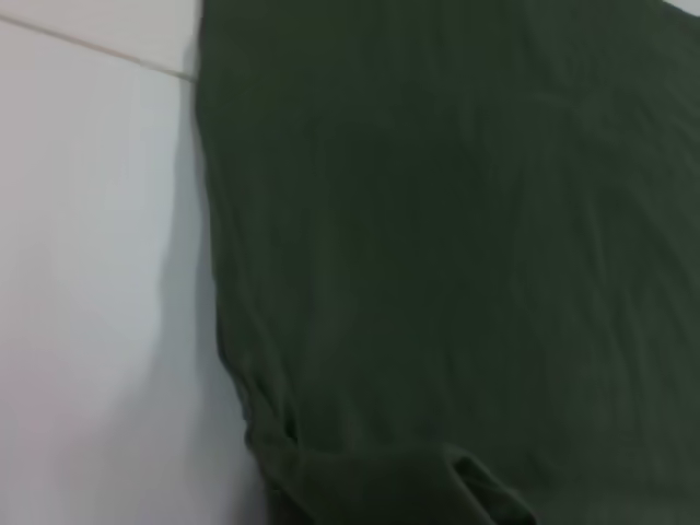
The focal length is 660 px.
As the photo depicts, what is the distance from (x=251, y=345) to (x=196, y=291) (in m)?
0.03

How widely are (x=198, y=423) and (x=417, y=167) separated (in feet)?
0.61

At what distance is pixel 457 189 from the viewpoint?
14.55 inches

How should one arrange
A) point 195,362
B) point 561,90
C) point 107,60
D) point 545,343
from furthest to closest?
point 561,90 → point 545,343 → point 107,60 → point 195,362

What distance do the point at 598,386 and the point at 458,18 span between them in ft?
0.82

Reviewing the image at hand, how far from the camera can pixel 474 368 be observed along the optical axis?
318 mm

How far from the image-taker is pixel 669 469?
1.159 feet

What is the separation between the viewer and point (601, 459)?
33.0cm

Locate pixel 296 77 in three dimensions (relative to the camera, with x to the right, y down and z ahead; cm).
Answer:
(-2.4, -9.8, 34.5)

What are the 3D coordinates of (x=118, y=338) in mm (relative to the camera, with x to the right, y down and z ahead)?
(-81, 26, 243)

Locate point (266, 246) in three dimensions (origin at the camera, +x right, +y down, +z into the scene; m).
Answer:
(-0.033, -0.009, 0.290)

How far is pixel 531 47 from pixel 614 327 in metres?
0.21

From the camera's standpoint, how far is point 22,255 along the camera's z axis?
239 millimetres

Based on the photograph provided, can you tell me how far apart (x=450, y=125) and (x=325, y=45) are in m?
0.09

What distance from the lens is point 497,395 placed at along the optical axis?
31.7cm

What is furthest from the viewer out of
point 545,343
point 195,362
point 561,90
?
point 561,90

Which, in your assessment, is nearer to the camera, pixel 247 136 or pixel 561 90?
pixel 247 136

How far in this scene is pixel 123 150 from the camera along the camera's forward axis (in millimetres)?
278

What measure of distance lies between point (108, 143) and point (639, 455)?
0.975 ft

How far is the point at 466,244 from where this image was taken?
1.160ft

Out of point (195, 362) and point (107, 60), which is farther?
point (107, 60)

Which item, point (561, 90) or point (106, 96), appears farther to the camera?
point (561, 90)

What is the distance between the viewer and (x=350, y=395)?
10.84 inches
